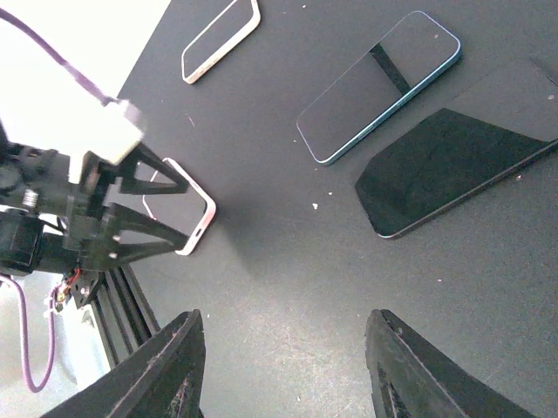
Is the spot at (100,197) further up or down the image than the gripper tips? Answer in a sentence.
In the image, the spot at (100,197) appears further up.

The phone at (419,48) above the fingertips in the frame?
Yes.

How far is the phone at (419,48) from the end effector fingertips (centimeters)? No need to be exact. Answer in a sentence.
The distance separating the phone at (419,48) from the fingertips is 28 cm.

